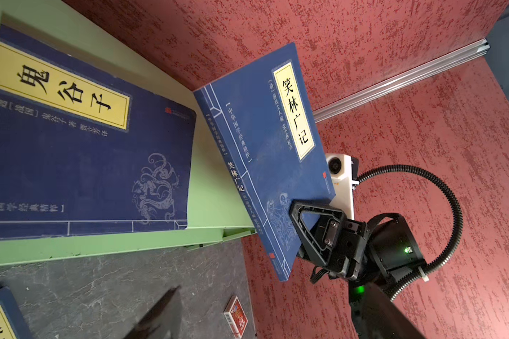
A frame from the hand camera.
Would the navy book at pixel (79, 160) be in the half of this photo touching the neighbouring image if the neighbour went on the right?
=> no
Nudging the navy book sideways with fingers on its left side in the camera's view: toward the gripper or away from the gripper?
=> toward the gripper
